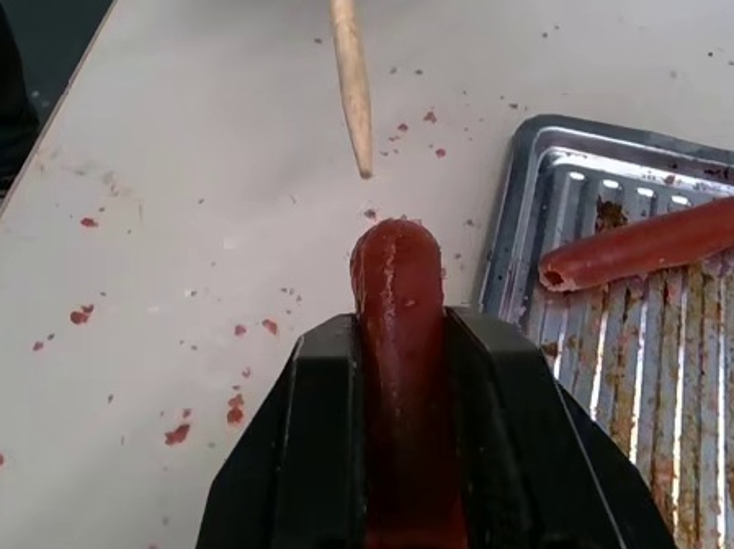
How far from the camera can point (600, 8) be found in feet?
0.936

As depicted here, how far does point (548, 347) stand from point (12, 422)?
0.533 feet

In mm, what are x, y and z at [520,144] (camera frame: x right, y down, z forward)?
(56, -48, 236)

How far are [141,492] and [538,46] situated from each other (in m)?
0.227

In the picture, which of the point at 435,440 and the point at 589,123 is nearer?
the point at 435,440

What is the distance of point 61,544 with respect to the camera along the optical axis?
17.3 cm

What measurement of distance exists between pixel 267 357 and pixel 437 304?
0.117m

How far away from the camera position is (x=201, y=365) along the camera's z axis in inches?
7.84

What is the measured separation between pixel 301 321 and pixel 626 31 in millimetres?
194

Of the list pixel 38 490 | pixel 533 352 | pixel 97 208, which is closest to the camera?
pixel 533 352

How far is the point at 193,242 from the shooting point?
221 millimetres

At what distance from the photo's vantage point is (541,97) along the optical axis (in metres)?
0.256

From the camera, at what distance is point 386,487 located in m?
0.083

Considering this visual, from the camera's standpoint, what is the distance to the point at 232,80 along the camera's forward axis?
25.9 cm

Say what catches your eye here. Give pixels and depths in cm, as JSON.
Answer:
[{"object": "sausage", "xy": [406, 361], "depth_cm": 8.8}]

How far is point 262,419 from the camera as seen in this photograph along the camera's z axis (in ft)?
0.241

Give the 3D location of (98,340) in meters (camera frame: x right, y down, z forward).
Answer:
(-0.084, 0.021, 0.202)

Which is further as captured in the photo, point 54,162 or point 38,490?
point 54,162
